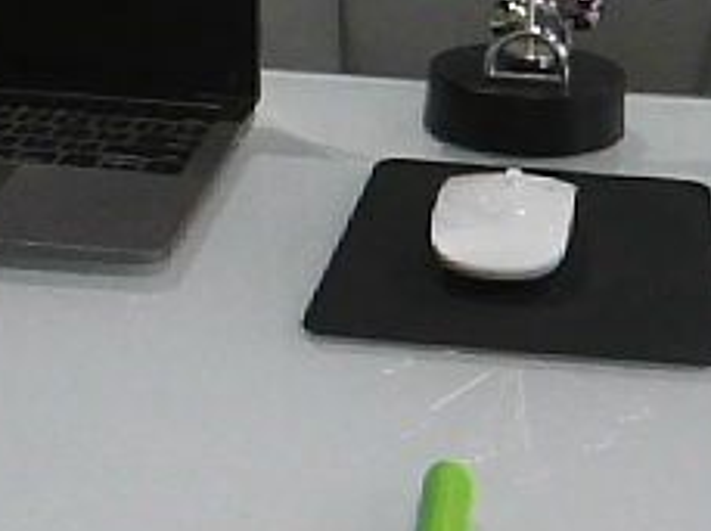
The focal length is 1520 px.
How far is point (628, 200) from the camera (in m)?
0.72
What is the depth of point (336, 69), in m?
1.00
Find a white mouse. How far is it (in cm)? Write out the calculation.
Pixel: (495, 222)
Opposite edges: (433, 223), (569, 223)
Size in the image = 569 - 433 = 136 px
Real size ≈ 5.7 cm
Depth = focal length × real size / size in the image = 1520 × 5.7 / 136 = 63.7 cm
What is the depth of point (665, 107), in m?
0.85
